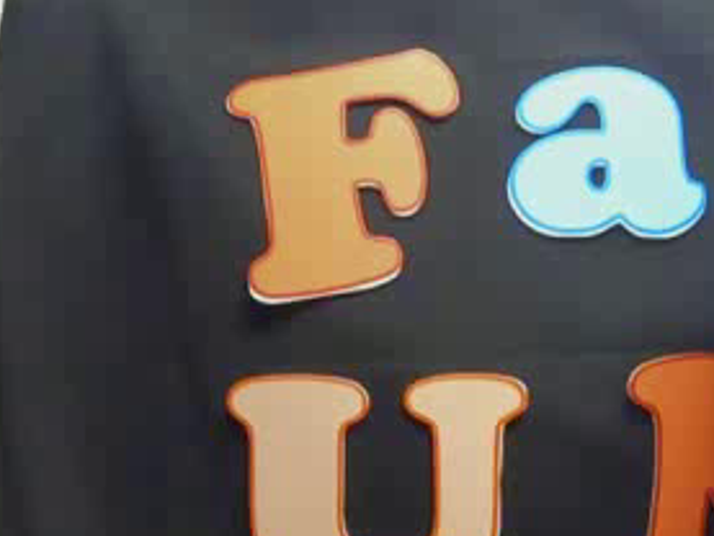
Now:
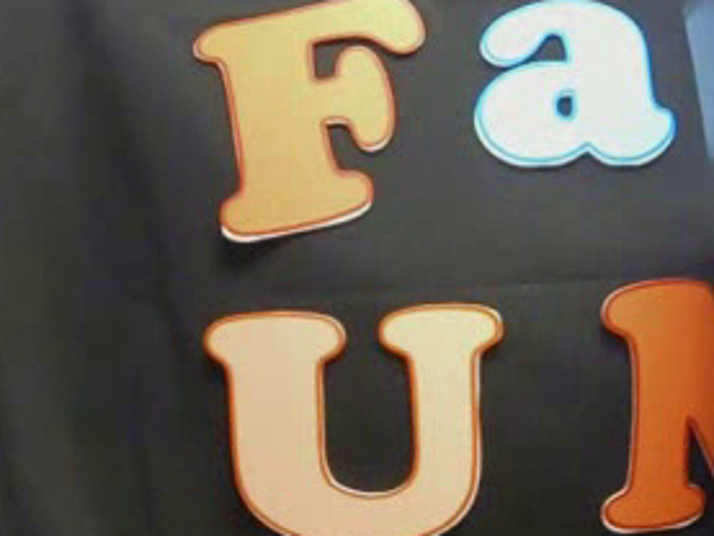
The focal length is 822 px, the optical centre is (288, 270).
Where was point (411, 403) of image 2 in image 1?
[432, 469]
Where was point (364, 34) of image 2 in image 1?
[399, 96]
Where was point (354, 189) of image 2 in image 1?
[383, 254]
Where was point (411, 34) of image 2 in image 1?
[445, 97]
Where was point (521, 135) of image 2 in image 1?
[553, 204]
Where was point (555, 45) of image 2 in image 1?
[590, 113]
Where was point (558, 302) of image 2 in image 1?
[584, 374]
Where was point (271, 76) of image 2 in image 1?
[304, 135]
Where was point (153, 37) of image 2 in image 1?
[185, 89]
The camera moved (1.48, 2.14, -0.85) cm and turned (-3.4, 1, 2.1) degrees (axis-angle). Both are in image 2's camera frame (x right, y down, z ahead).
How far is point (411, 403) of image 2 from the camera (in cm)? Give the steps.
Same point in image 1: (432, 469)
Lens distortion: too large to triangulate
Depth ≈ 88.7 cm
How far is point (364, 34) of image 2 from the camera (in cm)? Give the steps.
Same point in image 1: (399, 96)
Lens distortion: too large to triangulate
Depth ≈ 95.3 cm
